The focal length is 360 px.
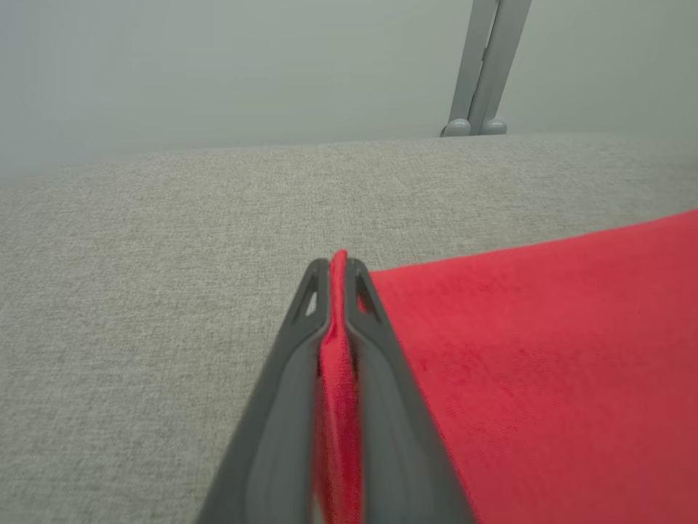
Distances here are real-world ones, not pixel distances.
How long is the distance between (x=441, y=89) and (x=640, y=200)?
38.0 cm

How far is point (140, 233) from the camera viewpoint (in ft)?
0.61

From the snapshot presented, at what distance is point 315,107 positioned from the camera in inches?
20.05

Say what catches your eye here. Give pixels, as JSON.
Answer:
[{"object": "garment", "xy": [587, 328]}]

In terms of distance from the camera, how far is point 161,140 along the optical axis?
0.51 metres

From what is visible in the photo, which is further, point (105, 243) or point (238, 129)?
point (238, 129)

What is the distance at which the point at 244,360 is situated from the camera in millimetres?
136

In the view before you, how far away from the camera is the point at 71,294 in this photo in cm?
15.7

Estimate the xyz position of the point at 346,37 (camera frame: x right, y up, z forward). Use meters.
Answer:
(-0.002, 0.292, 0.445)

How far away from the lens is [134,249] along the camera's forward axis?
0.578ft

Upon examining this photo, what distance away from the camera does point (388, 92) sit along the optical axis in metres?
0.51

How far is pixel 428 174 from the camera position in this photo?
0.22m

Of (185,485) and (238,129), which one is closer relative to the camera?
(185,485)

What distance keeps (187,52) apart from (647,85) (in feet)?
2.21

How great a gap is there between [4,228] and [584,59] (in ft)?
2.23

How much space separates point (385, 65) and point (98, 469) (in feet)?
1.70

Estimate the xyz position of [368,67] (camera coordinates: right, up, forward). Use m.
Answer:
(0.029, 0.269, 0.477)

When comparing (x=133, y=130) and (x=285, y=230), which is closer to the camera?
(x=285, y=230)
